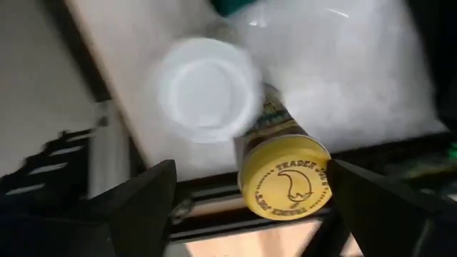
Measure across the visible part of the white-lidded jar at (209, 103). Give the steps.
Real size ≈ 4.3 cm
Endpoints: (209, 38), (209, 142)
Apparent size = 142 - 38 = 104 px
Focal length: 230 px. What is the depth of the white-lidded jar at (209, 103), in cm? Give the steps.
Distance from the camera = focal length × real size / apparent size = 230 × 4.3 / 104 = 9.5 cm
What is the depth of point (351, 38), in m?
0.186
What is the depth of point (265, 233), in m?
0.290
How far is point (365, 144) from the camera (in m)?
0.237
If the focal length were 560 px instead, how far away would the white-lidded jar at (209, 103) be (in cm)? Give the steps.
Distance from the camera = focal length × real size / apparent size = 560 × 4.3 / 104 = 23.2 cm
